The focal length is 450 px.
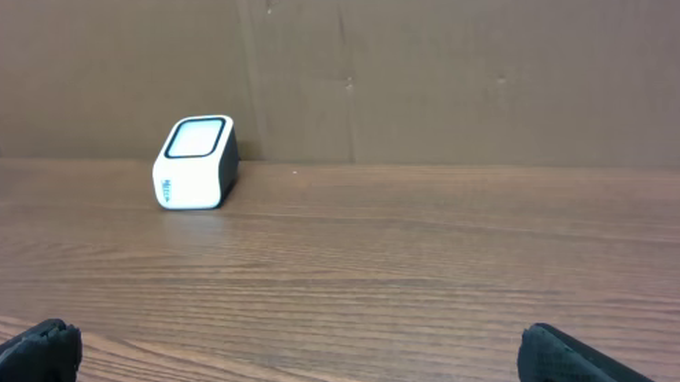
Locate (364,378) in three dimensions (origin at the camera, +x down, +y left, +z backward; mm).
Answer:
(130, -17, -314)

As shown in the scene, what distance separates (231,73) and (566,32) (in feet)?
1.440

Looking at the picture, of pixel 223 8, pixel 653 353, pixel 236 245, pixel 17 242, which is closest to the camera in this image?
pixel 653 353

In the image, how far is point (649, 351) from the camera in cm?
32.0

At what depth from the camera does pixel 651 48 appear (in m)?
0.503

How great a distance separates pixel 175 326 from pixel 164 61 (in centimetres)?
45.8

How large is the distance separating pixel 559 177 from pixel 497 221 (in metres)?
0.134

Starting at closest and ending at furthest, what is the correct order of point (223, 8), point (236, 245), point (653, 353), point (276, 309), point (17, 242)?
point (653, 353) → point (276, 309) → point (236, 245) → point (17, 242) → point (223, 8)

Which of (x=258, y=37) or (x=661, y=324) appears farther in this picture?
(x=258, y=37)

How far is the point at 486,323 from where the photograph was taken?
1.160 ft

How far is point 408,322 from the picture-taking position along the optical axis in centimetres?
36.1

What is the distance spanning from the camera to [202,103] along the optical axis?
68.9 centimetres

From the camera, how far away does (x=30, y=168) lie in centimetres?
76.7

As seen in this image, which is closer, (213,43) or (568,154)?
(568,154)

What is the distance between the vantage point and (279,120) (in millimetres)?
665

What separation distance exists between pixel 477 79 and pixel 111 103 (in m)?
0.594

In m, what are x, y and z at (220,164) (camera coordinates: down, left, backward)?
(-0.034, 0.152, -0.556)

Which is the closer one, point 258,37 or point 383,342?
point 383,342

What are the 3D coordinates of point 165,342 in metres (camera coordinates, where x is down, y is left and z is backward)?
(0.125, 0.144, -0.358)

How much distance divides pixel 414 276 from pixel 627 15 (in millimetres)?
370

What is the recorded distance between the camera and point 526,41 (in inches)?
20.93

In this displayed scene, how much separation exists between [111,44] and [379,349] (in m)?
0.639

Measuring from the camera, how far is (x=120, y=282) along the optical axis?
0.437 metres
